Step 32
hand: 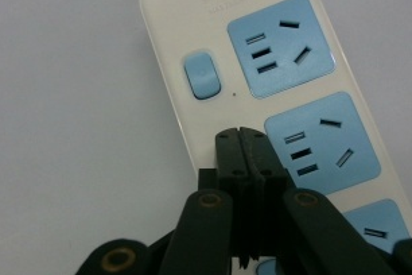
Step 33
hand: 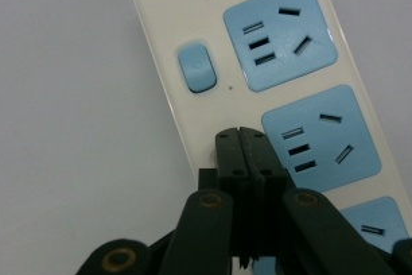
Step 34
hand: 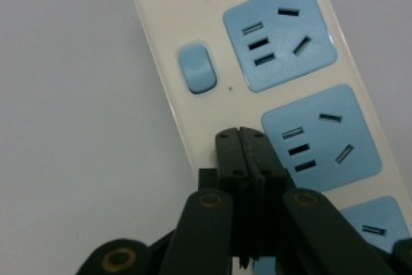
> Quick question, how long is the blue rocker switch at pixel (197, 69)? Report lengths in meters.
About 0.018 meters.
